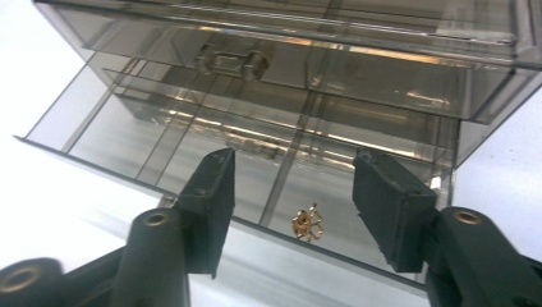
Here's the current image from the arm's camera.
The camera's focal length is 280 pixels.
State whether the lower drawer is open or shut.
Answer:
The lower drawer is open.
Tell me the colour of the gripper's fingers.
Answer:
The gripper's fingers are black.
How much distance separates the camera from pixel (465, 173)? No need to be exact. Write numbers in words.
Answer:
eighteen centimetres
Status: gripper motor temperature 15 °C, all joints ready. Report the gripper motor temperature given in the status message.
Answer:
The gripper motor temperature is 15 °C.
How far into the scene is pixel (47, 97), counting from the camera? No need to be exact. Write numbers in words.
Answer:
twenty-seven centimetres
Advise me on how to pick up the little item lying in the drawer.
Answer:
Pinch it gently.
Tell me the distance between the open drawer at (192, 147) and pixel (65, 156). No need to be exact. Write numbers in words.
Answer:
eight centimetres
So which is further, the open drawer at (192, 147) or pixel (229, 292)?
Answer:
the open drawer at (192, 147)
